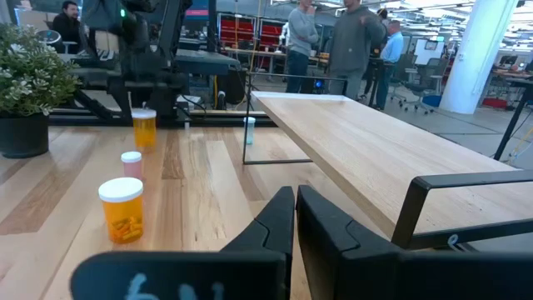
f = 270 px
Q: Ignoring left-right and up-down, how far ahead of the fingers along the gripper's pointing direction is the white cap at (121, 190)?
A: 6.7 in along the approach axis.
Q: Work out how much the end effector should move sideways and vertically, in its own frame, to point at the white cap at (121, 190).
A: It's 6.9 in to the left and 3.5 in down.
